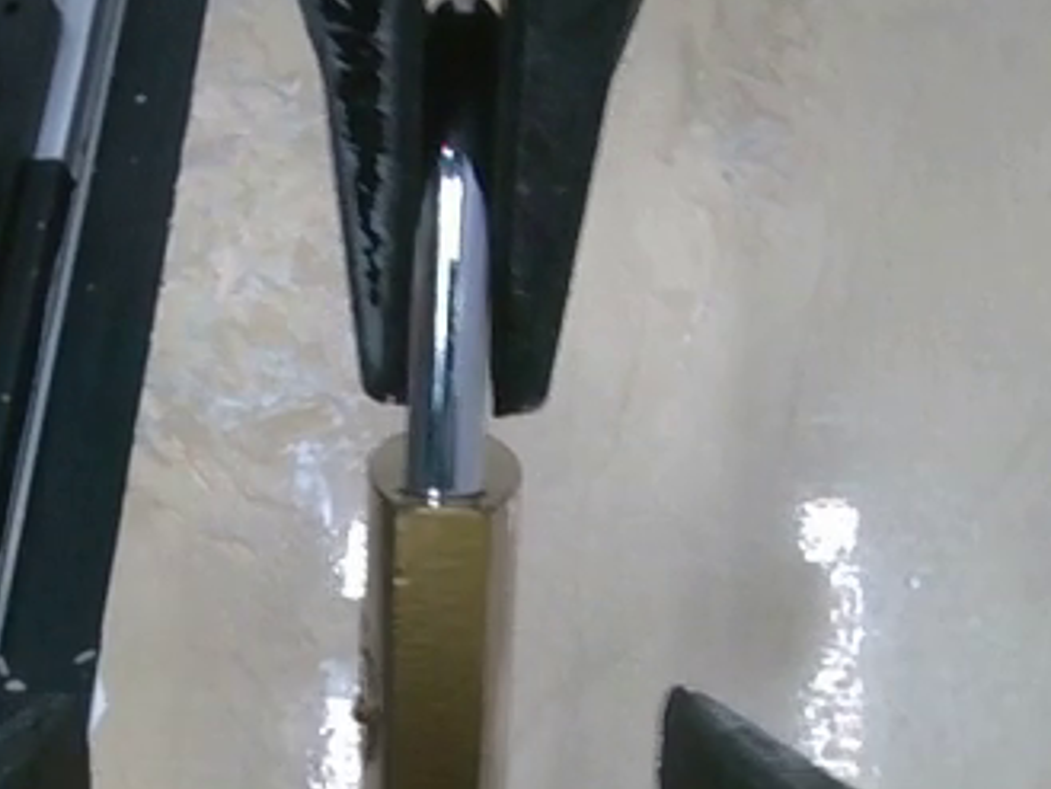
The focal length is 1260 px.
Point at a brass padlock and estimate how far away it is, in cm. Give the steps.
Location: (445, 483)
Edge pixels: (370, 569), (511, 575)
Size in pixels = sqrt((511 - 370)^2 + (575 - 569)^2) = 141 px
Actual size ≈ 1.3 cm
Distance = focal length * actual size / size in pixels = 1260 * 1.3 / 141 = 11.6 cm
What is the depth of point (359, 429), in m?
0.357
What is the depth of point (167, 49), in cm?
42.6
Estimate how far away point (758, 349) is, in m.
0.342
